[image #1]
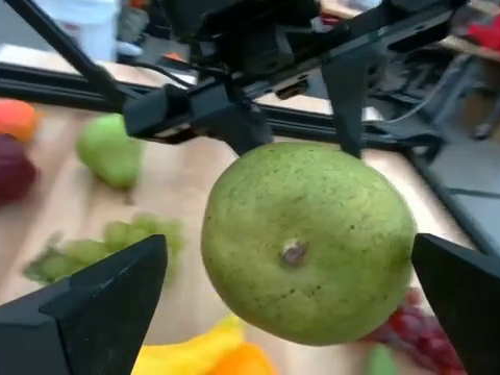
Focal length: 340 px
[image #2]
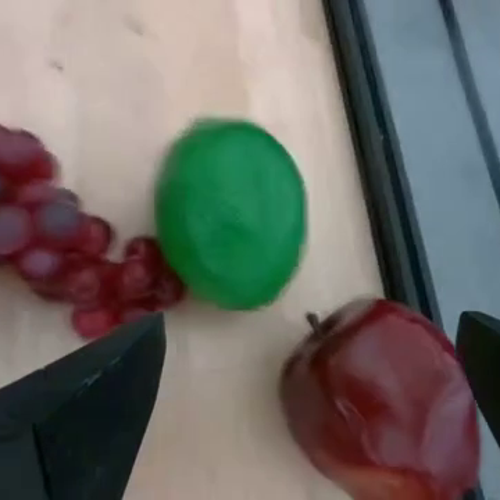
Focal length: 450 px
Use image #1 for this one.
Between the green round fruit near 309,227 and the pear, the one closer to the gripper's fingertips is the green round fruit.
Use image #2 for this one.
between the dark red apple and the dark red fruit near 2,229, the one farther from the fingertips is the dark red fruit.
